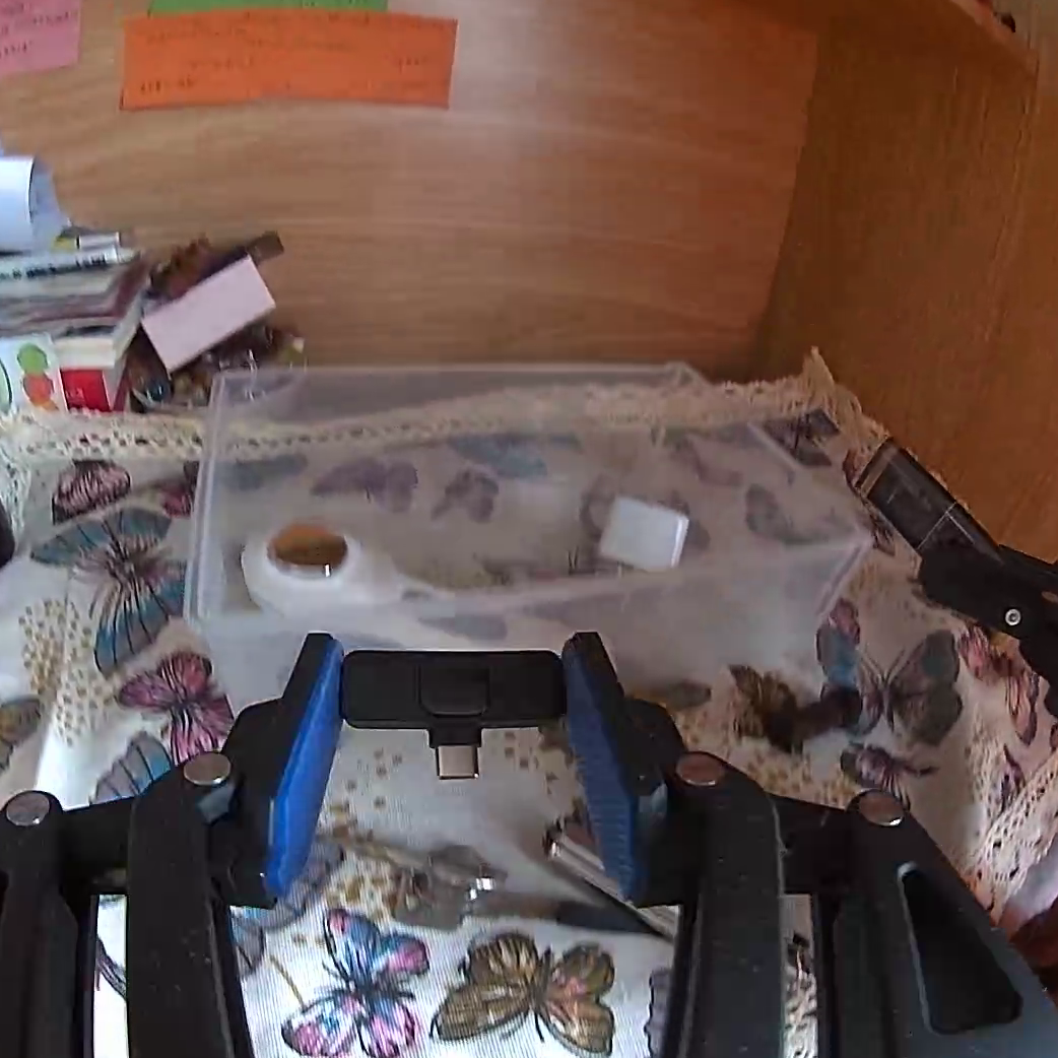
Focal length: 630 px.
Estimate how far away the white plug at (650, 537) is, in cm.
28.5
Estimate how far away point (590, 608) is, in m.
0.19
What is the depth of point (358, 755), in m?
0.20
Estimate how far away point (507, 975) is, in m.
0.14
